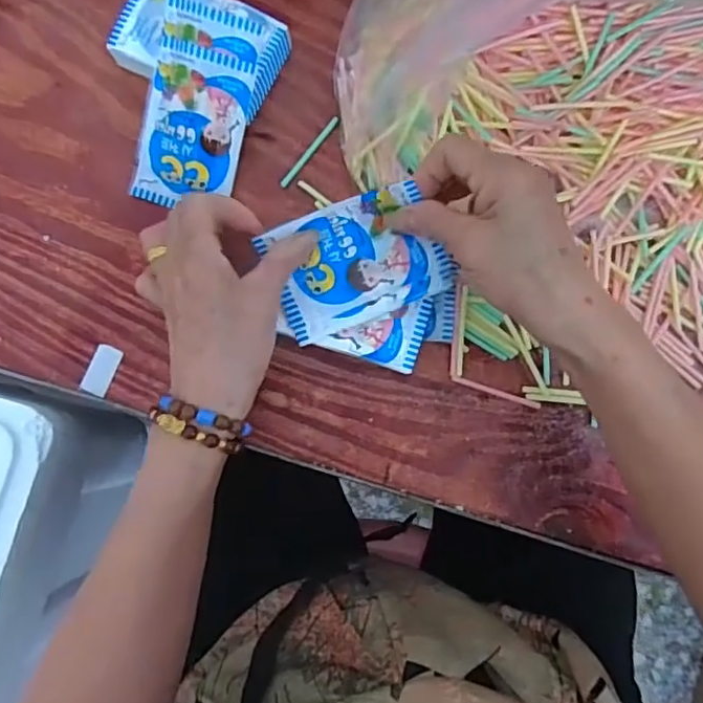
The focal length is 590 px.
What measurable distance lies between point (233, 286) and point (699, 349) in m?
0.32

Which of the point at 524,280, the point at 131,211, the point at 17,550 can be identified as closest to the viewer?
the point at 524,280

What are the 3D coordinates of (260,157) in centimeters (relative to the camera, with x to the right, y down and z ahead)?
(-6.4, -13.7, 41.7)

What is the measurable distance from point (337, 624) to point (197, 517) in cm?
15.9

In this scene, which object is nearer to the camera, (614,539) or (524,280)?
(524,280)

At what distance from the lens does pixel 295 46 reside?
431 mm

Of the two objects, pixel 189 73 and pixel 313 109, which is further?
pixel 313 109

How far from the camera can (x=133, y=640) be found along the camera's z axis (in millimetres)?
302

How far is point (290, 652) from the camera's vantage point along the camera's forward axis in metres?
0.41

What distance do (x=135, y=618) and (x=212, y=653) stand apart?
187mm

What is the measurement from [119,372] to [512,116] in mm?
322

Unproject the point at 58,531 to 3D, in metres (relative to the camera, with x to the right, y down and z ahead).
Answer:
(-0.209, 0.128, 0.426)

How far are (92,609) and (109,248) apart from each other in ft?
0.75

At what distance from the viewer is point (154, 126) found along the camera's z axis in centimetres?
39.8

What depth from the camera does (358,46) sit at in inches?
15.91

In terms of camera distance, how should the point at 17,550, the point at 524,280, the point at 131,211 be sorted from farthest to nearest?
the point at 131,211 > the point at 17,550 > the point at 524,280

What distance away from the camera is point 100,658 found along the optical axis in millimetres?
295

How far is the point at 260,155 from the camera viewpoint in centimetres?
41.7

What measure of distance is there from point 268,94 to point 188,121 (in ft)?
0.22

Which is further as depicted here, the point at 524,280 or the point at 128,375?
the point at 128,375

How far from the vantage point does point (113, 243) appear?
0.41 meters

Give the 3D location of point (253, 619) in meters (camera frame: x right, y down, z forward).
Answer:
(-0.075, 0.205, 0.459)

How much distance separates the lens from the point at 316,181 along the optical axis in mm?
415
